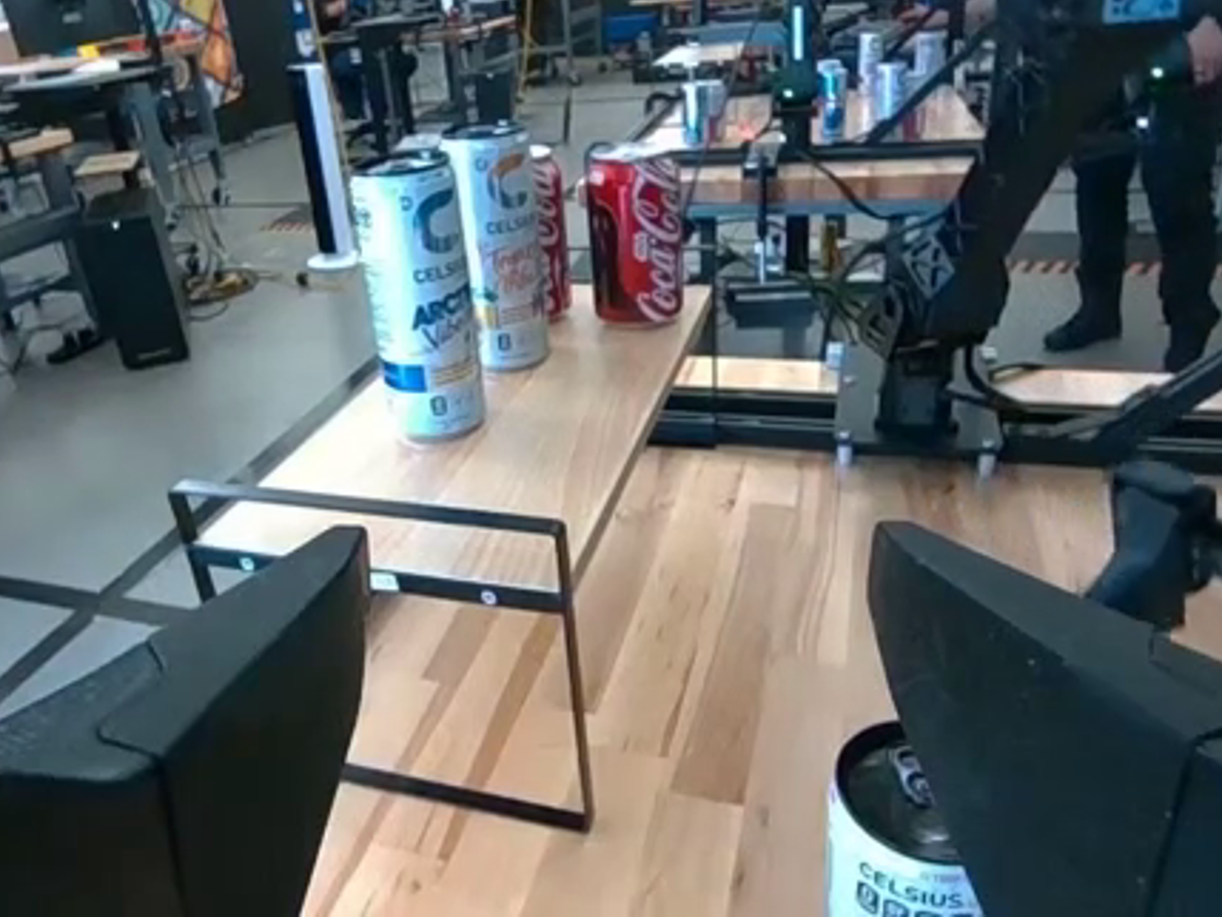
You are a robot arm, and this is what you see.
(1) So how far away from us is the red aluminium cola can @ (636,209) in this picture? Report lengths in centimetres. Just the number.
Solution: 62.2
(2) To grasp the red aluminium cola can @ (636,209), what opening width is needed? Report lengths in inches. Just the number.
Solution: 2.5
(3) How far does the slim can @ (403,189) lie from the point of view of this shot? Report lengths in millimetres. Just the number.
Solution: 474
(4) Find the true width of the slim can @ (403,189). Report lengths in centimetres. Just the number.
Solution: 5.3
